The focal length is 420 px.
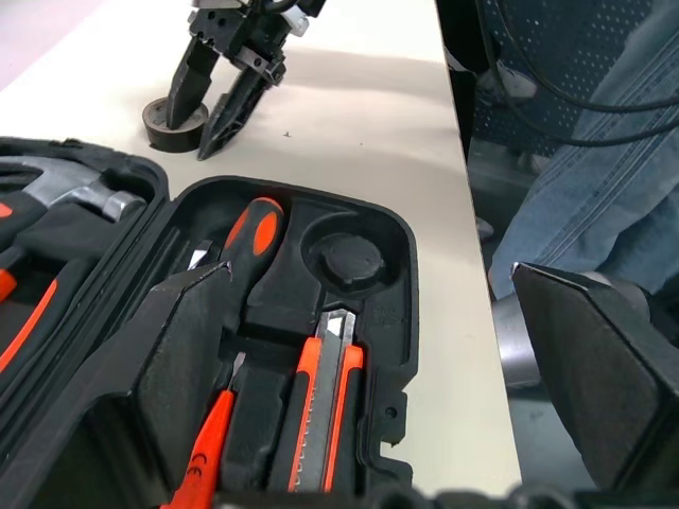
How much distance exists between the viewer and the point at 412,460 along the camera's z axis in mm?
185

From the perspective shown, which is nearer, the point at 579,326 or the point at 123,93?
the point at 579,326

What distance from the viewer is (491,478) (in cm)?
18.2

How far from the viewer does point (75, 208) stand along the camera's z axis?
23.0 centimetres

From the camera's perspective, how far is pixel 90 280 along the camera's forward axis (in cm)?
19.6

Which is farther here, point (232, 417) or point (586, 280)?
point (232, 417)

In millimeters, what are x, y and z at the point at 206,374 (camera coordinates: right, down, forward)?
(-27, 24, 86)

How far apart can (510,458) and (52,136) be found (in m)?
0.34

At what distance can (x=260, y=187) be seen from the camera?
0.25m

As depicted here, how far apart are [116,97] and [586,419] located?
1.203ft

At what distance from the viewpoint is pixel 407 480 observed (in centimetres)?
15.4

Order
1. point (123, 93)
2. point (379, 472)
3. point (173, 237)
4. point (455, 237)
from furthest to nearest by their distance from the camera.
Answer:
point (123, 93)
point (455, 237)
point (173, 237)
point (379, 472)

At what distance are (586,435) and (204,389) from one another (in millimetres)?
72

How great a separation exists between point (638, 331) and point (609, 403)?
13 millimetres

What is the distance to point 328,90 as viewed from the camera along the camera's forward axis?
389mm

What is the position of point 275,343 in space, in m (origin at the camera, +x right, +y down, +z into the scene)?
(-0.032, 0.043, 0.206)

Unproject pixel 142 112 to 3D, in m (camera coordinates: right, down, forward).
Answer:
(-0.145, -0.106, 0.306)

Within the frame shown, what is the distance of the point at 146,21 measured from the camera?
0.41 m

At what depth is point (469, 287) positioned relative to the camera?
25.1 centimetres

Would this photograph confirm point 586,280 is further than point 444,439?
No

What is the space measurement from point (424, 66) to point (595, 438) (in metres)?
0.44

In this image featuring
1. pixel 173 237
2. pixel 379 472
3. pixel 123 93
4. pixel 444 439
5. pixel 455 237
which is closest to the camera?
pixel 379 472

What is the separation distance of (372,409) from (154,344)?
0.410 feet
